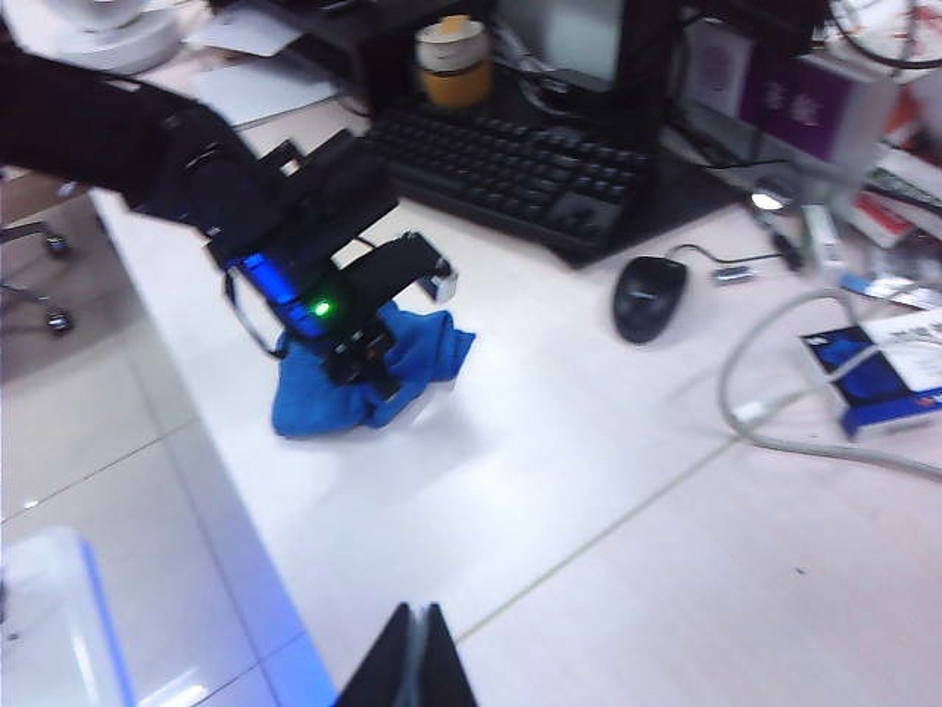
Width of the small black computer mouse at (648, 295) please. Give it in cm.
roughly 6.0 cm
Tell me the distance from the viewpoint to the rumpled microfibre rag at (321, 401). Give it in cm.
Close to 55.4 cm.
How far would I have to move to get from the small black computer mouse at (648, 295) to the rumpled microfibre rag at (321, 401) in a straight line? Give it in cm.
29.9 cm
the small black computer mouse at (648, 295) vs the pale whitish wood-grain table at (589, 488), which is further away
The small black computer mouse is deeper.
